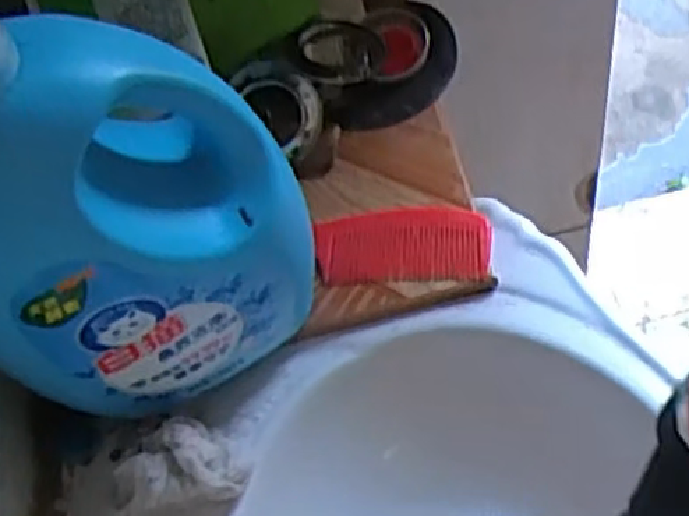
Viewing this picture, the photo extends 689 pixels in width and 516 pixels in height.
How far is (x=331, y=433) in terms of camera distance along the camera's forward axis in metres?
0.592

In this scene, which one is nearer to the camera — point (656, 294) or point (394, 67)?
point (394, 67)

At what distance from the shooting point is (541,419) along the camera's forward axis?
57.8cm

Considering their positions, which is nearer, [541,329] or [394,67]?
[541,329]

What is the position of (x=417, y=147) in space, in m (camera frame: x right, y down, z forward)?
(0.052, -0.078, 0.669)

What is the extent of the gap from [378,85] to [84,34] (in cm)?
29.2

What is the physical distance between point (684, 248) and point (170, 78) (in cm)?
120.1

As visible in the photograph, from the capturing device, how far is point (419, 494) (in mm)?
581

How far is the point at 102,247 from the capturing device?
447mm

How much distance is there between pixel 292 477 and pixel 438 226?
187 mm

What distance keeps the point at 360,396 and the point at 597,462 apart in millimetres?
154

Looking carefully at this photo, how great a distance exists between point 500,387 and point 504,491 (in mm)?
66

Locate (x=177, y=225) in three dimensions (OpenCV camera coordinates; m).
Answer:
(-0.082, -0.016, 0.481)

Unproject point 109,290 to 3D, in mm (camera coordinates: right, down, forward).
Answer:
(-112, 16, 467)

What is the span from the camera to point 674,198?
153.9cm

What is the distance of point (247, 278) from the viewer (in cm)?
51.9

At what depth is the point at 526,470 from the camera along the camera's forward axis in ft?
1.889

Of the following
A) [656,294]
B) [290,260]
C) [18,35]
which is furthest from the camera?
[656,294]

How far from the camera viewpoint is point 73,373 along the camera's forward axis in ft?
1.686

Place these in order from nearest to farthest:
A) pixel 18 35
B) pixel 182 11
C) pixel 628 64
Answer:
pixel 18 35
pixel 182 11
pixel 628 64

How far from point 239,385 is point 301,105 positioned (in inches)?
7.87

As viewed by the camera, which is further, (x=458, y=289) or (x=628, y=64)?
(x=628, y=64)

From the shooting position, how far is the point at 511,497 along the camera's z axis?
22.56 inches
